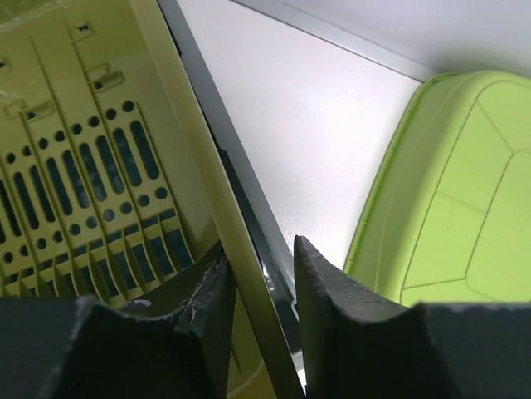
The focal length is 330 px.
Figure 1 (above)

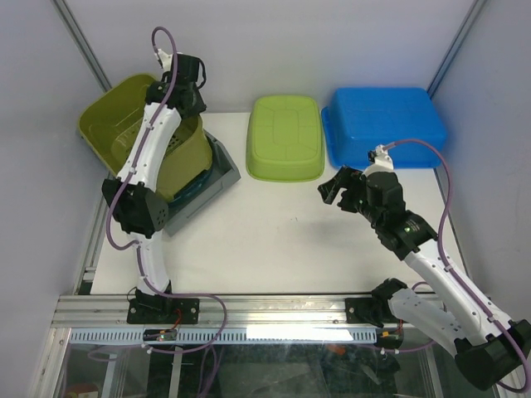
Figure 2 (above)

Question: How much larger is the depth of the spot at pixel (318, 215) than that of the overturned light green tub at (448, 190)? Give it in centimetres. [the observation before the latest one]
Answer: 7.0

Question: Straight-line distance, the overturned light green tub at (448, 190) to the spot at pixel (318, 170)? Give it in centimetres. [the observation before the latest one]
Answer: 14.5

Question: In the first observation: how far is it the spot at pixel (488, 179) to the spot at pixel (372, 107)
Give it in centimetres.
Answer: 15.4

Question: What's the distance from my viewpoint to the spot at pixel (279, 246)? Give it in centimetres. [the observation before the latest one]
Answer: 39.7

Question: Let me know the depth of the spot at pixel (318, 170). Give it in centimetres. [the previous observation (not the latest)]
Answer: 40.3

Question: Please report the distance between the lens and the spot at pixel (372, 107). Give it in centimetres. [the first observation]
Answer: 40.8

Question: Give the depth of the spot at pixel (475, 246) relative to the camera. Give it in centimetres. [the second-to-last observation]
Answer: 33.9

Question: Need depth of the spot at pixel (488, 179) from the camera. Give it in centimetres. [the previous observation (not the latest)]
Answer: 33.8

